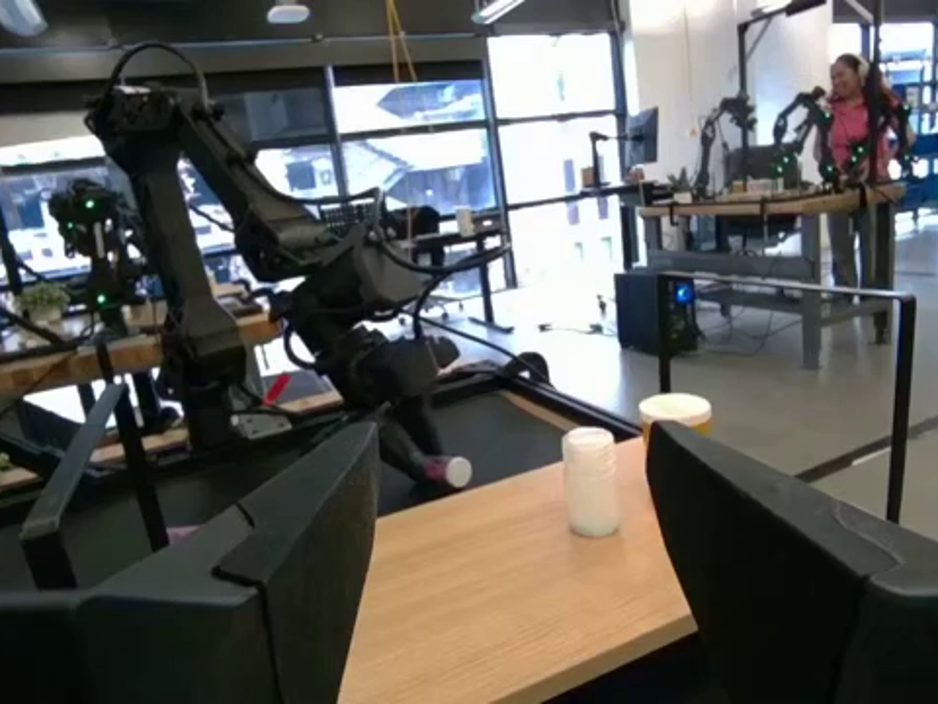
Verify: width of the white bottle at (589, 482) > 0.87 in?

Yep

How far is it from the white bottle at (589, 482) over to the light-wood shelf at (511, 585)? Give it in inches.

~3.4 in

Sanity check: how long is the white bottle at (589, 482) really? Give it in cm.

~7.3 cm

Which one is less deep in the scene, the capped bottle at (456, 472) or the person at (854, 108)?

The capped bottle

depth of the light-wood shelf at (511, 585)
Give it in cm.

~38.5 cm

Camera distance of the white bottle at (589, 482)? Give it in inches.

~16.7 in

